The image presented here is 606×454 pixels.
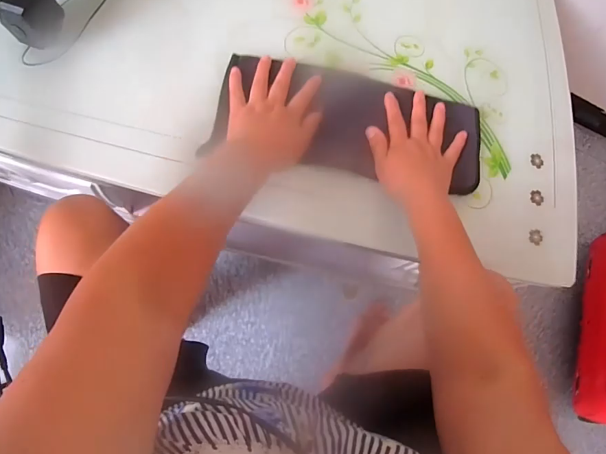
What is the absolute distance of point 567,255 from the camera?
1.922 feet

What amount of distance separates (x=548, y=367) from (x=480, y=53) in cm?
97.8

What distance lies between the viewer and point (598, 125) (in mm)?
1294

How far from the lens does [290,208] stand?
515 millimetres

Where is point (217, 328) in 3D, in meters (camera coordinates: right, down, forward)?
(-0.191, 0.231, 0.922)

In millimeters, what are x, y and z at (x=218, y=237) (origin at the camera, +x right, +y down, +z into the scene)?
(-79, 10, 393)

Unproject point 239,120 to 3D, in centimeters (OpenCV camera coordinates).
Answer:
(-7.8, -13.1, 50.5)

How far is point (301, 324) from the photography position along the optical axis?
37.65 inches

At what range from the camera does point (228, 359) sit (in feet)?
2.998

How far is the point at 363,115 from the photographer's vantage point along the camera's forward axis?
0.551 metres

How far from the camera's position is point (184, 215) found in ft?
1.197

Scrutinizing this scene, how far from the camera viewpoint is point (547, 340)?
1.100 m

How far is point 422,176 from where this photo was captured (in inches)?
21.06
